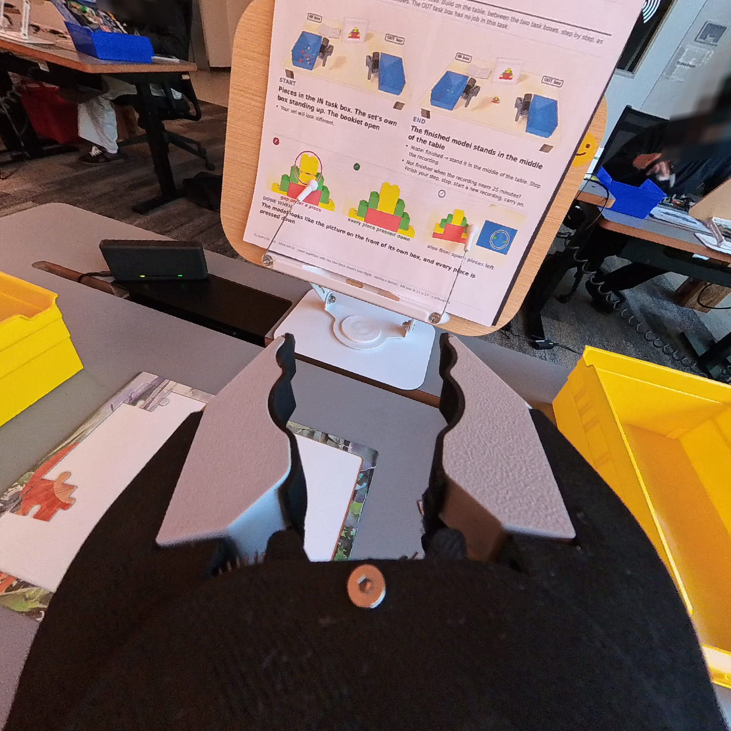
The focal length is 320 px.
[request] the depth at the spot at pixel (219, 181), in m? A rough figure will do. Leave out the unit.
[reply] 2.27
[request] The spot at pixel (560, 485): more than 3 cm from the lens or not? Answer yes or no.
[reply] Yes
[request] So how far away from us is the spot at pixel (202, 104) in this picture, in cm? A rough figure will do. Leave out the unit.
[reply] 407
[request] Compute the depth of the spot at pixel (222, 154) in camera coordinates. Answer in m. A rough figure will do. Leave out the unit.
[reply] 2.97
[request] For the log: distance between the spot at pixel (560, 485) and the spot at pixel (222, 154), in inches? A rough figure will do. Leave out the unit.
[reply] 148
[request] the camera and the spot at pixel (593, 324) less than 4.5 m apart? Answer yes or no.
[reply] Yes
